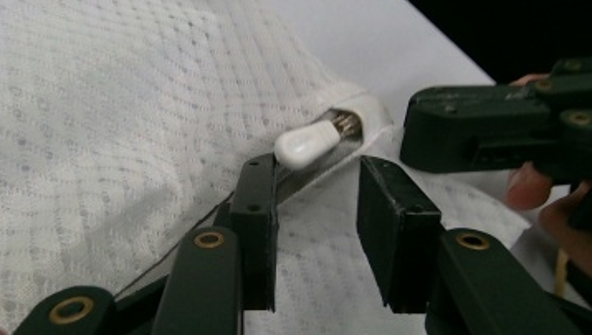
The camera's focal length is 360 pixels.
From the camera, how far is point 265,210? The camera is 3.0 inches from point 265,210.
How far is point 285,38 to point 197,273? 5.3 inches
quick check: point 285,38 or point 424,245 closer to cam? Point 424,245 is closer.
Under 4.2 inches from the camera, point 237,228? yes
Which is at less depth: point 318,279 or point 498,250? Point 498,250, it seems.
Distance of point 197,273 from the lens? 2.4 inches, roughly.
